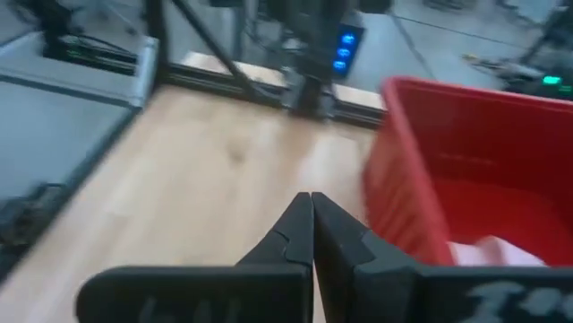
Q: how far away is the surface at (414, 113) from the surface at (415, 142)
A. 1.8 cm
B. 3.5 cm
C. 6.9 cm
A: C
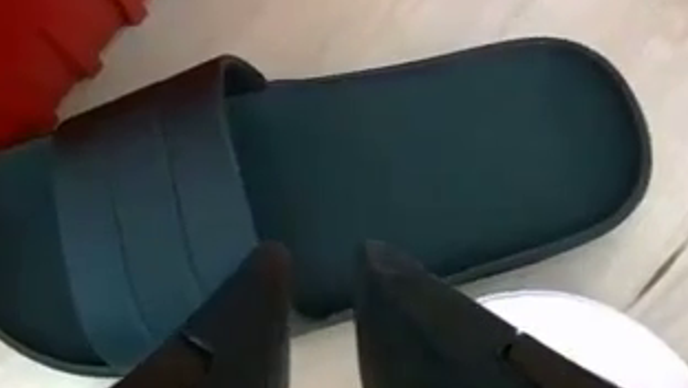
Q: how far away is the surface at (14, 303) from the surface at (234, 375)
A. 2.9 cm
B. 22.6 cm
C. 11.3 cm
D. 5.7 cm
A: B
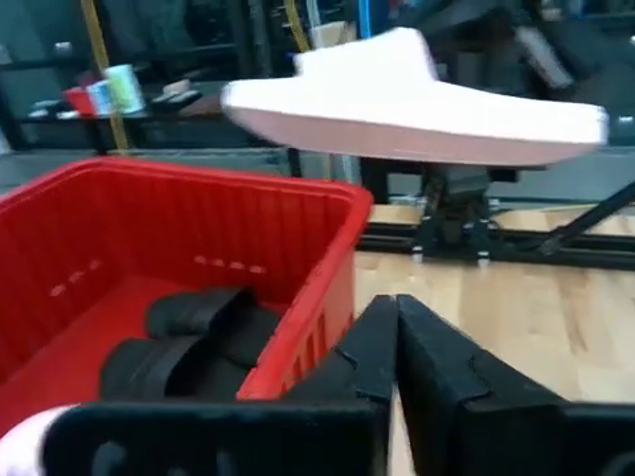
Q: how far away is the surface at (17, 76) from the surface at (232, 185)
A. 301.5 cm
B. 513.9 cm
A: B
